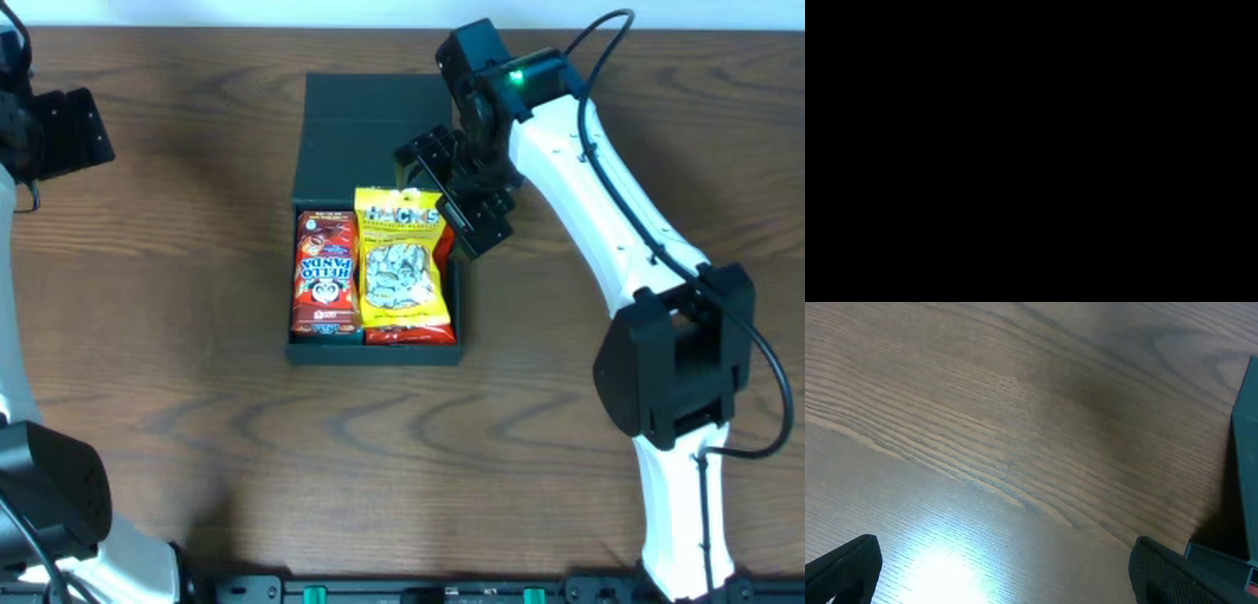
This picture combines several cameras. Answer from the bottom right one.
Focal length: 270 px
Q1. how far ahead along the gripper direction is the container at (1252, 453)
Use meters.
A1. Roughly 0.200 m ahead of the tips.

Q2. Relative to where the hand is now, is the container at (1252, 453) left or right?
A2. Right, that's it.

